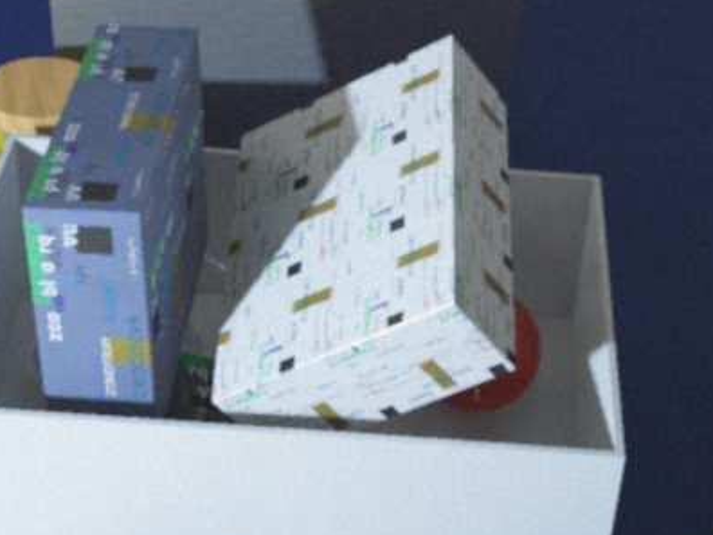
Q1. Of the point at column 71, row 233 and the point at column 306, row 58, which sits deeper in the scene? Reply in plain English.
A1. Between the point at column 71, row 233 and the point at column 306, row 58, the one lying at greater depth is the point at column 306, row 58.

Q2. If I'm looking through this camera, how far away is the point at column 143, row 206? Reply in plain English.
A2. In this image, the depth of the point at column 143, row 206 is roughly 86.1cm.

Q3. The point at column 99, row 128 is how far from the camera? Reply in plain English.
A3. The point at column 99, row 128 is at a depth of 92.0cm.

Q4. How far into the scene is the point at column 487, row 175, counting from the camera? Reply in plain English.
A4. The picture puts the point at column 487, row 175 at a depth of 95.3cm.

Q5. From where this photo was taken, how far away is the point at column 380, row 530? Reply in plain English.
A5. Looking through the camera, the point at column 380, row 530 is about 93.4cm away.

Q6. If I drew a straight line from the point at column 143, row 206 to the point at column 380, row 530, how long would it be? Reply in plain English.
A6. The 3D distance between the point at column 143, row 206 and the point at column 380, row 530 comes to 22.4cm.

